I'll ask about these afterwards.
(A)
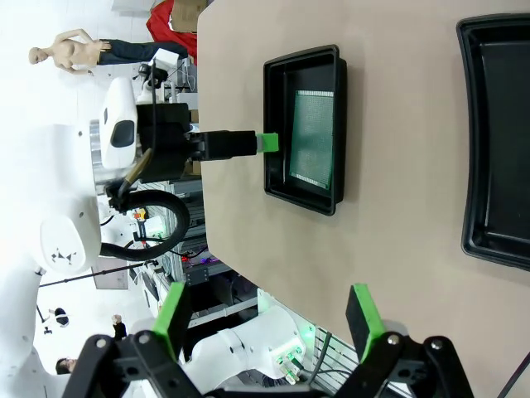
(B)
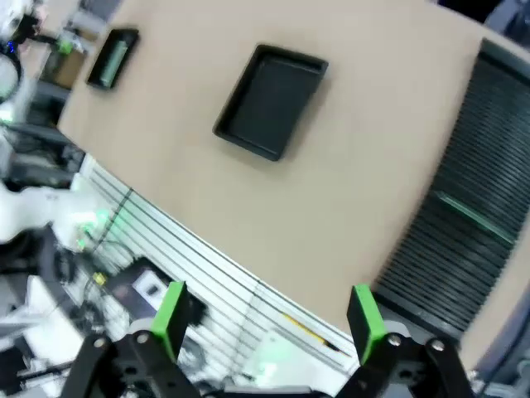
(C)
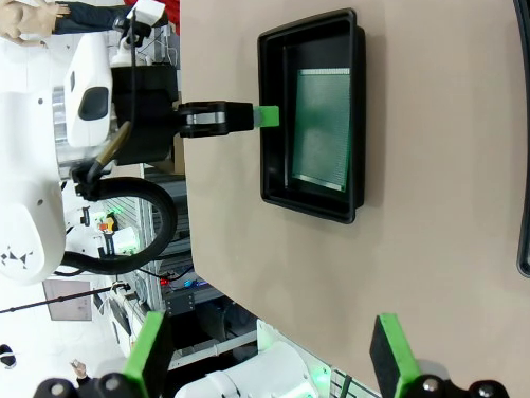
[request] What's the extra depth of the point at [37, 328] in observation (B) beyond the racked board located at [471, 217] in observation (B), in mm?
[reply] 561 millimetres
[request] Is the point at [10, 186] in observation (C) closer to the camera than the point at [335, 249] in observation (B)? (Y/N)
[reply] Y
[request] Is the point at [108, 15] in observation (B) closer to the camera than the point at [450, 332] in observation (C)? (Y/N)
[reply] N
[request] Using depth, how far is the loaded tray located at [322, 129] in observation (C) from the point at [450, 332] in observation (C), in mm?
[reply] 231 millimetres
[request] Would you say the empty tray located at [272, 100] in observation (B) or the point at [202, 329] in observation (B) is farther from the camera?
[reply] the point at [202, 329] in observation (B)
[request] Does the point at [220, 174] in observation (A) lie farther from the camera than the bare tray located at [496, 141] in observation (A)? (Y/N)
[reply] Y
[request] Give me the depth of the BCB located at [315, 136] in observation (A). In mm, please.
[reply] 368 millimetres
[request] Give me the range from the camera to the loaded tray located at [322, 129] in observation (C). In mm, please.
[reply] 381 millimetres
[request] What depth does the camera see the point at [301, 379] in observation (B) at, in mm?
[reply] 569 millimetres
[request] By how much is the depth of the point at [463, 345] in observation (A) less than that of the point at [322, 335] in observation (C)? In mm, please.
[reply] 196 millimetres
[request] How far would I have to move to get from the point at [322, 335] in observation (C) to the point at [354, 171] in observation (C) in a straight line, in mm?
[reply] 215 millimetres
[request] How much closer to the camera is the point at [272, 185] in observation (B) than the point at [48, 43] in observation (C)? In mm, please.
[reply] 2163 millimetres
